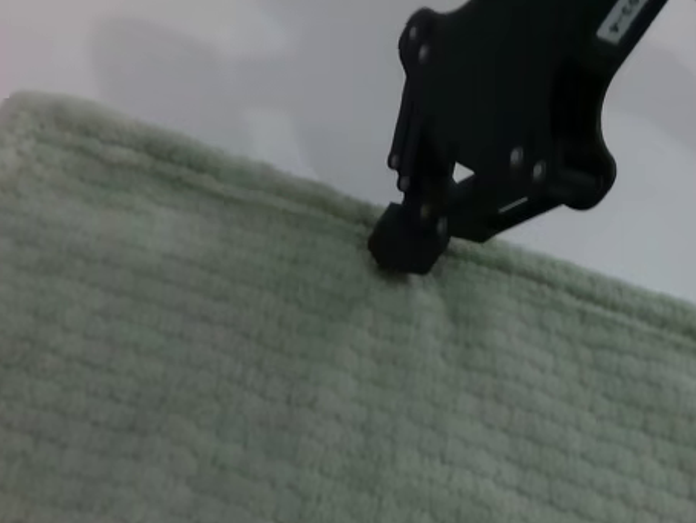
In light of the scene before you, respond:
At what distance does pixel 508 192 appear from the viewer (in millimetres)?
260

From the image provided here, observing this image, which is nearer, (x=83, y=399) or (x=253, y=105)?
(x=83, y=399)

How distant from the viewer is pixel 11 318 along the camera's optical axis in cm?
27.6

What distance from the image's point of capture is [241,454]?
26.3 cm

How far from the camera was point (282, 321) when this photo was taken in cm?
29.4

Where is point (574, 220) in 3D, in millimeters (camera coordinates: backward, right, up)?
(-365, 86, 16)

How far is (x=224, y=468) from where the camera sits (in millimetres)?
259

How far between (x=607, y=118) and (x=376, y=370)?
183mm

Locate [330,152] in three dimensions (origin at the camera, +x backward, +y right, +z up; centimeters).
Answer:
(-35.9, -0.7, 4.2)

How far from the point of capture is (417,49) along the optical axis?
0.274 metres

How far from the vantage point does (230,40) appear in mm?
390

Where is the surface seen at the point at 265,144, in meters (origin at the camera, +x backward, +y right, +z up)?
(-0.355, -0.031, 0.044)

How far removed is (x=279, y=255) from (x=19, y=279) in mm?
84

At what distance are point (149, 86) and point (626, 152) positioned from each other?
19.6 cm

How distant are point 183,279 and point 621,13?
0.495 feet

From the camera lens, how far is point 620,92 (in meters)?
0.423

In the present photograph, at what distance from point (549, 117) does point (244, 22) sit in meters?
0.194

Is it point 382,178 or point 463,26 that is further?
point 382,178

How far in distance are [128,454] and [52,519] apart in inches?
1.04

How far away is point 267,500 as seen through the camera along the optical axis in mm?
255
